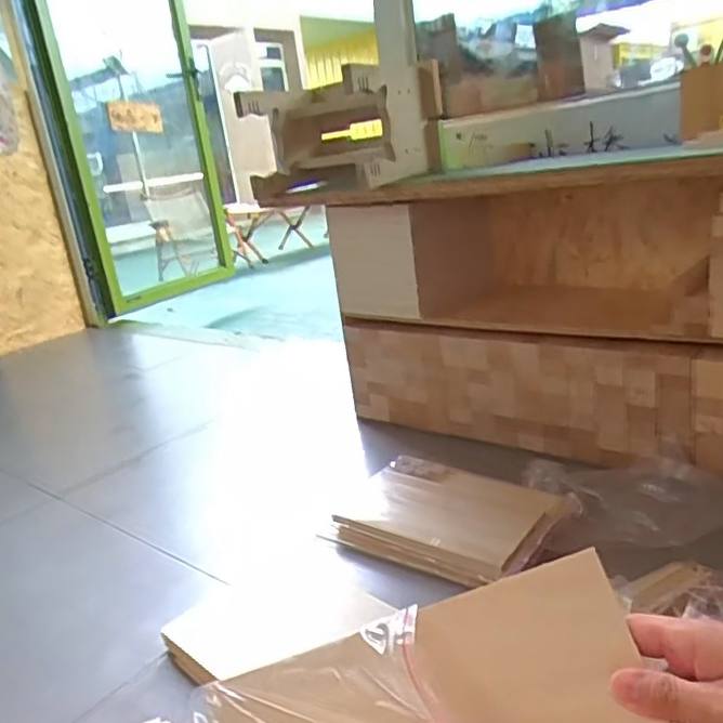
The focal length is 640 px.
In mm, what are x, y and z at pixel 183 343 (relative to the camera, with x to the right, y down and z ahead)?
(-650, -65, 2348)

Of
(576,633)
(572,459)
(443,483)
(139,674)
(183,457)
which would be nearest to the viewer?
(576,633)

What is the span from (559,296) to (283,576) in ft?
2.626

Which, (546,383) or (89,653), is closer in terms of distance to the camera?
(89,653)

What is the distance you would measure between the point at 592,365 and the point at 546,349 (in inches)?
3.35

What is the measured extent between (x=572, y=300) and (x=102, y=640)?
1.050 meters

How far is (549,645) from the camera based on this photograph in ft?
1.254

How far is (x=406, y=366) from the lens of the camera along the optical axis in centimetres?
135.4

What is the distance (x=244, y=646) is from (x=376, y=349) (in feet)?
2.355

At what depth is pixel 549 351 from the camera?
1139mm

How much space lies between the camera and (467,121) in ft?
4.696

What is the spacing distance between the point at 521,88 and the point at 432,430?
2.693 ft

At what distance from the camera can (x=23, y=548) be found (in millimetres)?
1145

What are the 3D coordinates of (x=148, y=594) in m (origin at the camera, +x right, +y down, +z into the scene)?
(-0.329, 0.361, 0.995)

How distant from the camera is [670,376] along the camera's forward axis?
102.3cm

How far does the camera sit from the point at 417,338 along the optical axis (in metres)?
1.322

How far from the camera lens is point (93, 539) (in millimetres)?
1149

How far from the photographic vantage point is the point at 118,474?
143.8 cm

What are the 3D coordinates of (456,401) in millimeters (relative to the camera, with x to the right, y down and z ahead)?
(191, 80, 1299)

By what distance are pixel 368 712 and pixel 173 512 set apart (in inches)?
34.15

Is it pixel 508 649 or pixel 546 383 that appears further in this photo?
pixel 546 383

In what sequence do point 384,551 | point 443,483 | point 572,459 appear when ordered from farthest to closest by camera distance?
point 572,459, point 443,483, point 384,551
